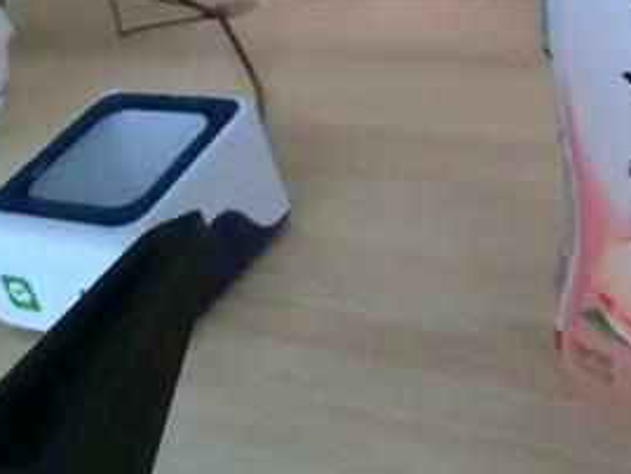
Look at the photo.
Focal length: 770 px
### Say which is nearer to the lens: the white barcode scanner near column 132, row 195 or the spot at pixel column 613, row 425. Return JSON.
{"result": "spot at pixel column 613, row 425"}

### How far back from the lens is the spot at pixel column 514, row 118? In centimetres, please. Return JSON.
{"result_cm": 42.2}

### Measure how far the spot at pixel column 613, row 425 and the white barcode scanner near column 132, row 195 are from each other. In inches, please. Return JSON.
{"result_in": 8.3}

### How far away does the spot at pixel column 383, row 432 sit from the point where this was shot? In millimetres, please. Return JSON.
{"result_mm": 264}

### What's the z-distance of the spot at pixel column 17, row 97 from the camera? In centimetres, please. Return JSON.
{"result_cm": 63.4}

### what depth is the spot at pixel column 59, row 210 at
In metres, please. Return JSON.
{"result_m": 0.336}

